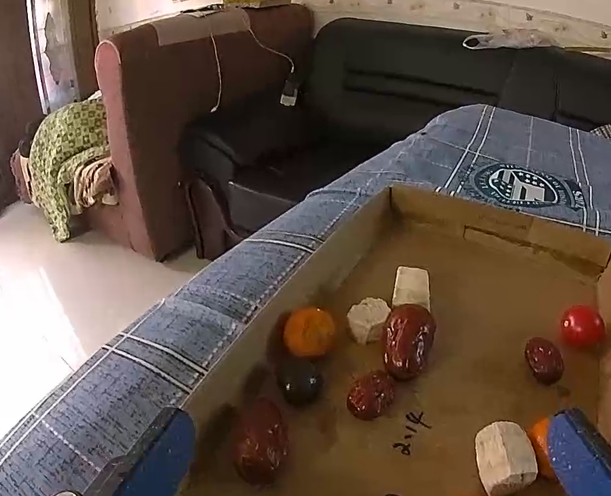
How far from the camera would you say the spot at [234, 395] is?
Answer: 21.2 centimeters
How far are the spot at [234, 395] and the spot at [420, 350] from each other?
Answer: 10.5 centimeters
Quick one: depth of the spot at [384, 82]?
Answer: 147.3 centimeters
